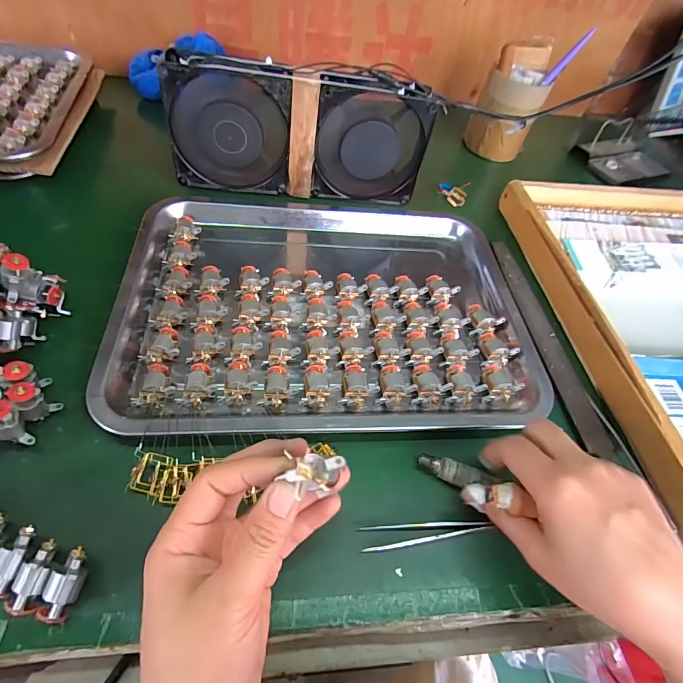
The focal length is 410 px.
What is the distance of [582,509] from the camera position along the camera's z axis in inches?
8.12

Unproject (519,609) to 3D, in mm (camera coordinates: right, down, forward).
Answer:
(108, 163, 246)

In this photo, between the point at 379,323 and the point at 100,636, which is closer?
the point at 100,636

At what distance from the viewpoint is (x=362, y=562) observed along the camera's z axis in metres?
0.25

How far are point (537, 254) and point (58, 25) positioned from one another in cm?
67.3

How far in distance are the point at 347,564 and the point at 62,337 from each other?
0.28 m

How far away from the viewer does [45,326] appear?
1.051ft

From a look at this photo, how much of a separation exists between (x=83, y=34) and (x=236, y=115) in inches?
13.23

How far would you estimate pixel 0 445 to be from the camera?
264mm

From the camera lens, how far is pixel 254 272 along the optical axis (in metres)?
0.37

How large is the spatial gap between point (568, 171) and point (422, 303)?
1.441 feet

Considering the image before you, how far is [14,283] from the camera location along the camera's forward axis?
0.29 metres

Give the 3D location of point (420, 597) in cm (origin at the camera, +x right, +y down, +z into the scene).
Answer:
(4.7, 15.4, 24.3)

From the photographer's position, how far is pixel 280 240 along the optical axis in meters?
0.53

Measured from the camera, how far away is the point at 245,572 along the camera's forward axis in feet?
0.57

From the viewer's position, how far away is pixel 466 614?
0.790ft

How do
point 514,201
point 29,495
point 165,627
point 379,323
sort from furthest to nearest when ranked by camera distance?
point 514,201, point 379,323, point 29,495, point 165,627

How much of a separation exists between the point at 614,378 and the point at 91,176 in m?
0.63

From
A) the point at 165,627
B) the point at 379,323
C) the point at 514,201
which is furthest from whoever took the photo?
the point at 514,201

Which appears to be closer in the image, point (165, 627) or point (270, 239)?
point (165, 627)

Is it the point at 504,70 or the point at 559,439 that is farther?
the point at 504,70

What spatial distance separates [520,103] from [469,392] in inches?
17.63

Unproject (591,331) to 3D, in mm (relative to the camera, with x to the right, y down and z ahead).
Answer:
(223, -9, 362)
